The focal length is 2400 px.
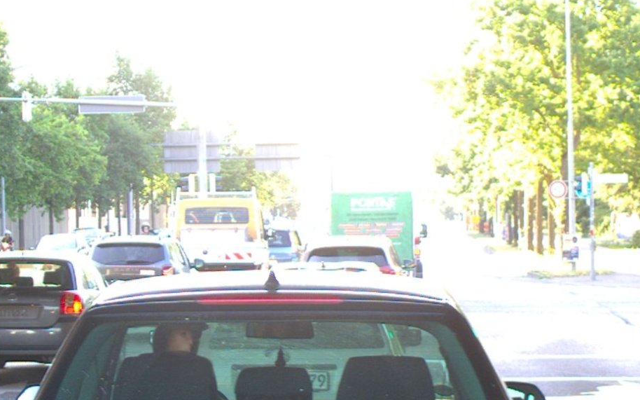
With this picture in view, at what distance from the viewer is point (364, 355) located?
6.26 m

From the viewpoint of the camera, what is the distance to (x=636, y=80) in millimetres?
79982

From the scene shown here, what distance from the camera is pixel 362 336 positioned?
6.31 metres

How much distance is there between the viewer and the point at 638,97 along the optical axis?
79.4 m

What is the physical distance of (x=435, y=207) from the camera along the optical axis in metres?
51.5
